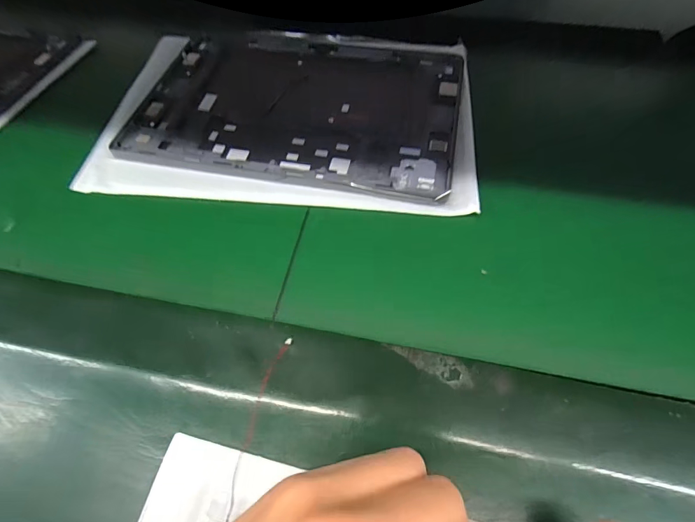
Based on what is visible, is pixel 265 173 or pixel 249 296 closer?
pixel 249 296

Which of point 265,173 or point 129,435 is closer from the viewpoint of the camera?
point 129,435

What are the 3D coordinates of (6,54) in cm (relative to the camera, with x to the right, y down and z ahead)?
(-32.9, -19.9, 36.6)

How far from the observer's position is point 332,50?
347 mm

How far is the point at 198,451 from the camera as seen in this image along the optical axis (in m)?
0.182

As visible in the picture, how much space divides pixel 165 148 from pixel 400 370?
23.9cm

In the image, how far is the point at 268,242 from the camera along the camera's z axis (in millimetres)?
246

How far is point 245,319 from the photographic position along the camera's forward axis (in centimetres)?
21.0

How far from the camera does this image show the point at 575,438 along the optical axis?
17.6 centimetres

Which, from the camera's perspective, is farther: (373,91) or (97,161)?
(373,91)

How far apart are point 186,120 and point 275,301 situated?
18.1 cm

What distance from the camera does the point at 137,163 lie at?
28.3cm

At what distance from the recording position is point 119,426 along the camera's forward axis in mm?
187

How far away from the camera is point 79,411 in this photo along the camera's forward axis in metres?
0.193

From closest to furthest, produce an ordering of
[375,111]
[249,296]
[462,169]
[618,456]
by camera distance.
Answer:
[618,456] < [249,296] < [462,169] < [375,111]

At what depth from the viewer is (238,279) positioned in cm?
23.0

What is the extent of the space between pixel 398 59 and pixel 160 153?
0.715ft

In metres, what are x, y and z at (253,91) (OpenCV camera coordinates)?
(-0.081, -0.146, 0.327)

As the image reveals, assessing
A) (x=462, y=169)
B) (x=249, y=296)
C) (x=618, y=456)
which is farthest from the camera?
(x=462, y=169)

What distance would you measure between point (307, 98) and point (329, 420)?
0.253 metres

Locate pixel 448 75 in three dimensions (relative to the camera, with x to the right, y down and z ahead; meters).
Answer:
(0.086, -0.158, 0.324)

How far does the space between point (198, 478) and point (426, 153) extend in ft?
0.802
